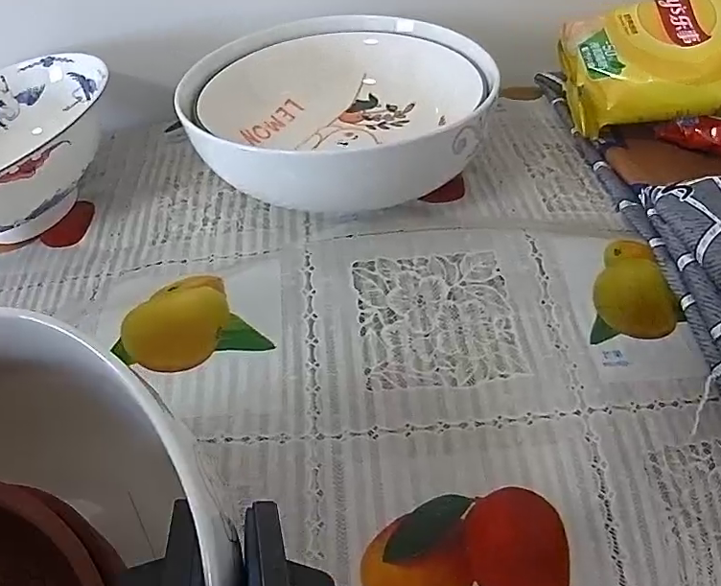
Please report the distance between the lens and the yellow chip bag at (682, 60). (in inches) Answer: 13.2 inches
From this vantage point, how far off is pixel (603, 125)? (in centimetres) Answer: 37.2 centimetres
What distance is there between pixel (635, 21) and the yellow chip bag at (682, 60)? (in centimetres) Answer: 4.9 centimetres
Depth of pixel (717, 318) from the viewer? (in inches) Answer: 10.1 inches
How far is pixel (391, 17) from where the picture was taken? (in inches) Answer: 15.8 inches
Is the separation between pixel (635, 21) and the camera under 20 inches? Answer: yes
